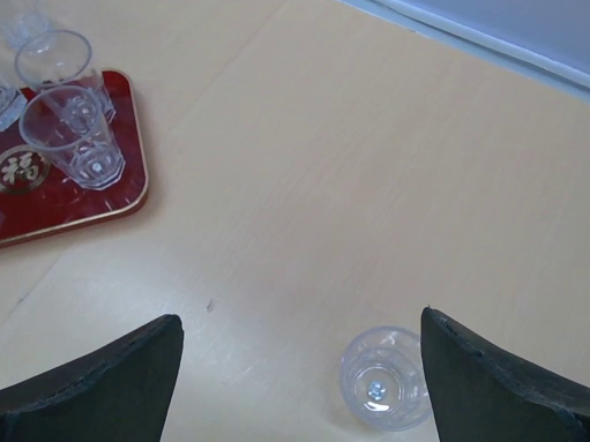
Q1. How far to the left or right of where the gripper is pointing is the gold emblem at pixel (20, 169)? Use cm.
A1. left by 26.9 centimeters

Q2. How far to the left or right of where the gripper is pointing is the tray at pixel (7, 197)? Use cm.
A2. left by 27.2 centimeters

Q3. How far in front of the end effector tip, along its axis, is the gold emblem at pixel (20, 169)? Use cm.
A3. 25.8 centimeters

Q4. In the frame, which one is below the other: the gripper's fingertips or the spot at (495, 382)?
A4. the spot at (495, 382)

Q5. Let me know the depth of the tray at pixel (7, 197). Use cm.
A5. 40.7 centimeters

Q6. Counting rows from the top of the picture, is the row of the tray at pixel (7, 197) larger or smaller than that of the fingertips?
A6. smaller

